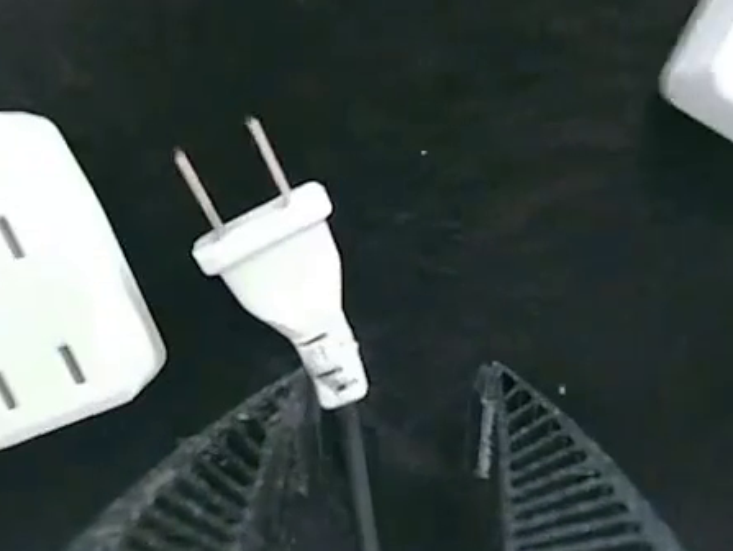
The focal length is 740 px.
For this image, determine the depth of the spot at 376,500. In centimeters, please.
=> approx. 14.3 centimeters
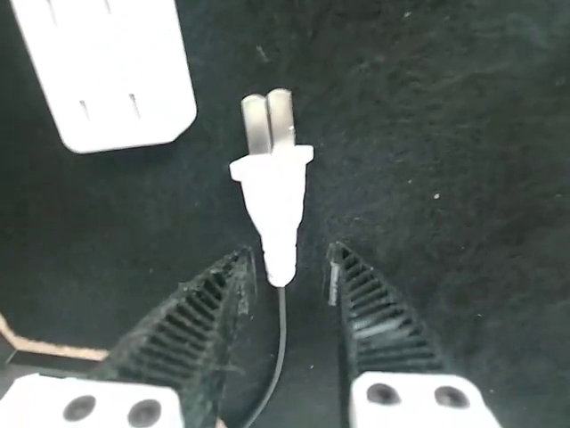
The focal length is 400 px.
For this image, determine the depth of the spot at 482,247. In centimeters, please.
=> approx. 12.5 centimeters
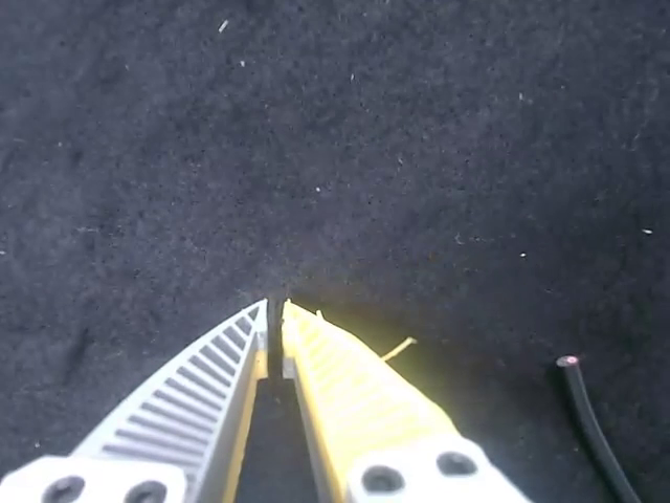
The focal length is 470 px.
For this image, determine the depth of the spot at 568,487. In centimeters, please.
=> approx. 12.4 centimeters
